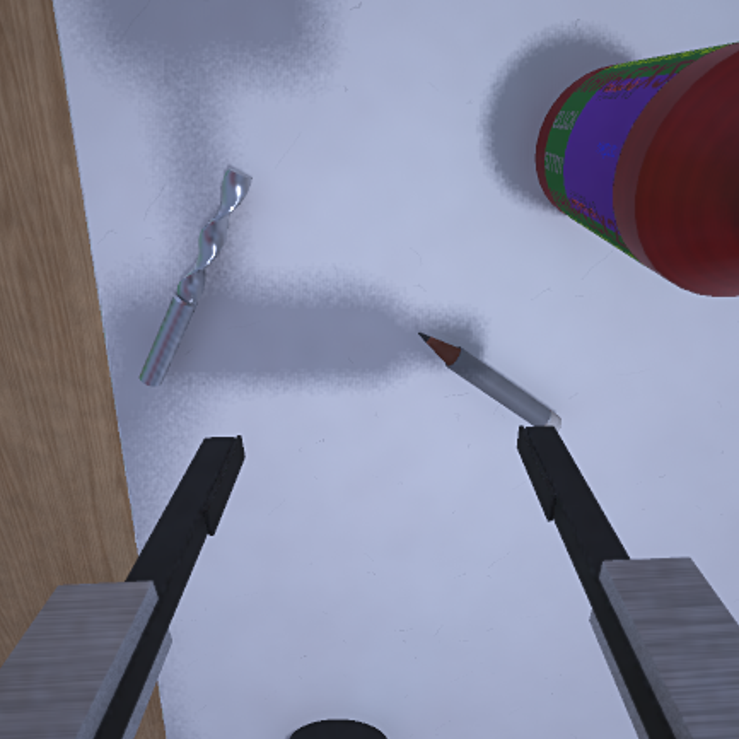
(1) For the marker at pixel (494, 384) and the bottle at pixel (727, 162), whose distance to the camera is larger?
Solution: marker
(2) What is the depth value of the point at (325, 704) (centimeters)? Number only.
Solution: 41.2
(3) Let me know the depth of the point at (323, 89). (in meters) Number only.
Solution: 0.194
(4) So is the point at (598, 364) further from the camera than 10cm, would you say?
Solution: Yes.
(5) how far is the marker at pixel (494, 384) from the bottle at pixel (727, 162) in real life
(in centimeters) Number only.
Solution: 15.6
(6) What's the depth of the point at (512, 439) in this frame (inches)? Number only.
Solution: 10.8
